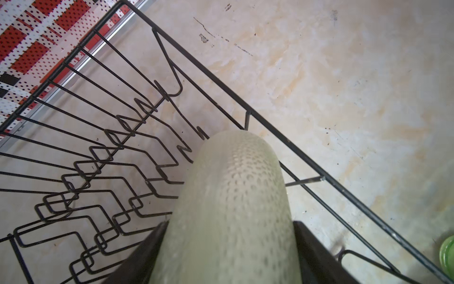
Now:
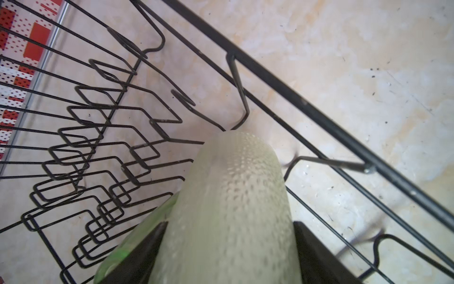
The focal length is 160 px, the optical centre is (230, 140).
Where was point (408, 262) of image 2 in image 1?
[363, 275]
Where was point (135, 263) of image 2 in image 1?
on the gripper
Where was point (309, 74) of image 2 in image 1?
[287, 127]
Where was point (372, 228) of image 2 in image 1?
[336, 246]
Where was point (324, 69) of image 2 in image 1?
[296, 125]
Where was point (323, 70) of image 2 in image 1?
[296, 125]
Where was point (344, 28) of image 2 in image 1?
[308, 101]
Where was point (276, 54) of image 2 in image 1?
[265, 110]
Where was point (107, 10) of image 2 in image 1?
[137, 61]
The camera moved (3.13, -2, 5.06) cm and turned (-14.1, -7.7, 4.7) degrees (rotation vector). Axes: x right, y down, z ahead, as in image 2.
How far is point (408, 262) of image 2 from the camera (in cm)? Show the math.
Same point in image 1: (363, 275)
Lens distortion: small, but non-square pixels can throw off triangulation
Depth: about 15.9 cm
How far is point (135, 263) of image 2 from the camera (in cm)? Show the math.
Same point in image 1: it moves with the camera, so can't triangulate
Depth: about 6.4 cm
